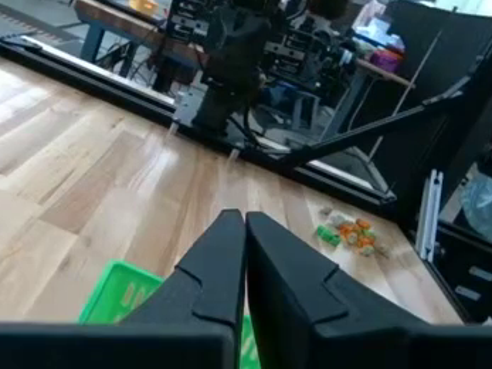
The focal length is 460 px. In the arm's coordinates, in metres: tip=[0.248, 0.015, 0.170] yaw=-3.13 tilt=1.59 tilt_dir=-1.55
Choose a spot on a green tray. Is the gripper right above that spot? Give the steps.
Green tray: pixel (126, 285)
Where the gripper would land: below the image
Error right in the image ≈ -0.013 m
Error up in the image ≈ 0.148 m
Image right, in the arm's axes = (cos(yaw), sin(yaw)) = (cos(-3.13), sin(-3.13)) = (-1.000, -0.012)
Image up, in the arm's axes = (-sin(yaw), cos(yaw)) = (0.012, -1.000)
Move = error right × image right + error up × image up = -0.013 × (-1.000, -0.012) + 0.148 × (0.012, -1.000) = (0.015, -0.148) m
Goal = tip + move = (0.248, 0.015) + (0.015, -0.148) = (0.263, -0.133) m
Length of the move = √(0.015² + (-0.148)²) = 0.149 m
Lined up (within 0.02 m)? 0.149 ≥ 0.02, so no
